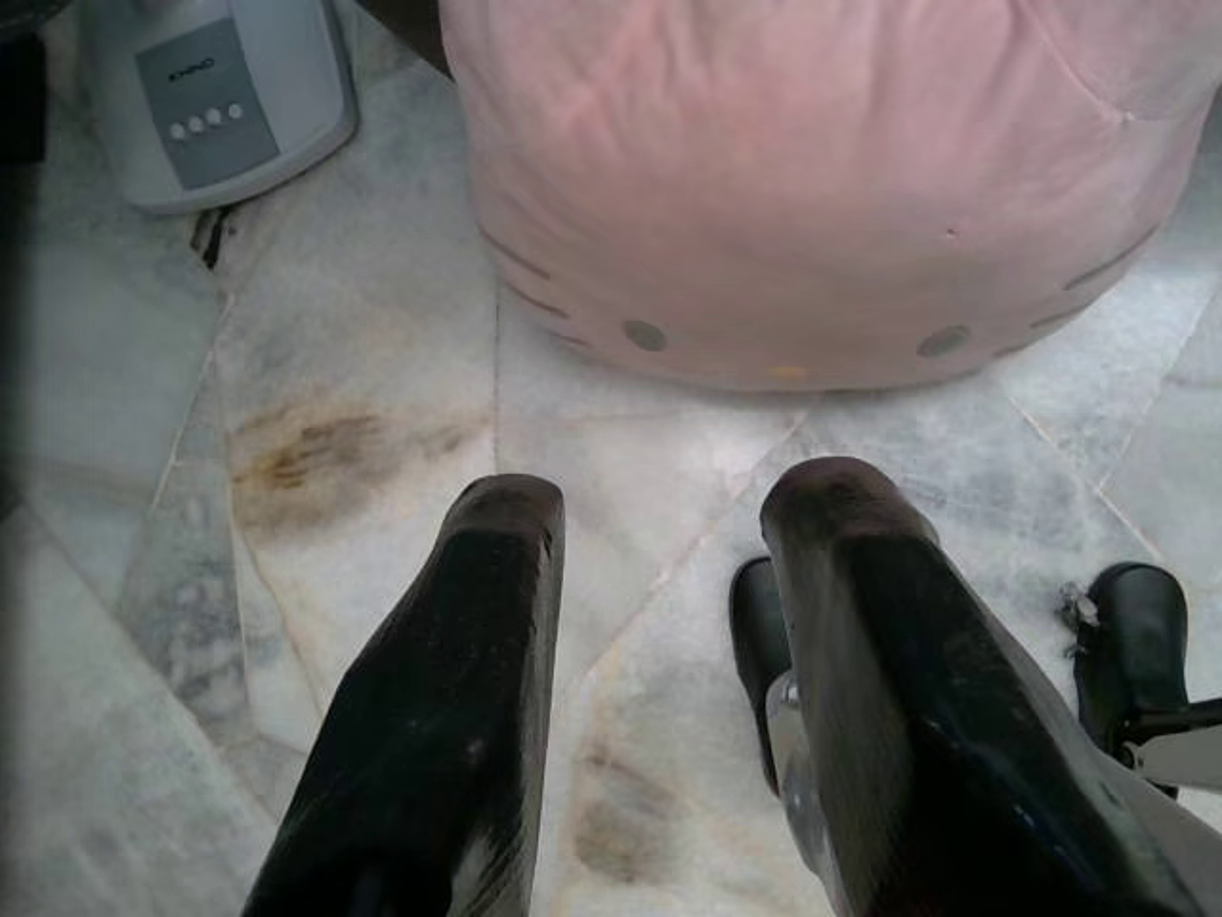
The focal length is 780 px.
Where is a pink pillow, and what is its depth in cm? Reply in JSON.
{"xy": [736, 191], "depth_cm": 37.1}
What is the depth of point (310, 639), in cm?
66.2
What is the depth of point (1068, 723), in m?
0.061
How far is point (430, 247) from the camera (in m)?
0.666
